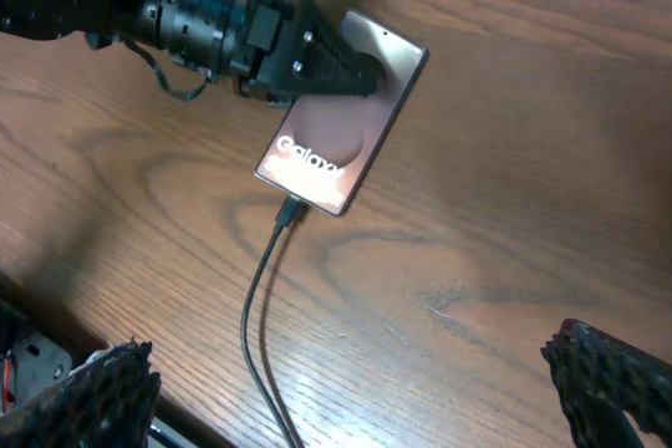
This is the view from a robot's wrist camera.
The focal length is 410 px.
Query: Are my fingertips within 0.4 meters of the phone located at 329,138?
Result: Yes.
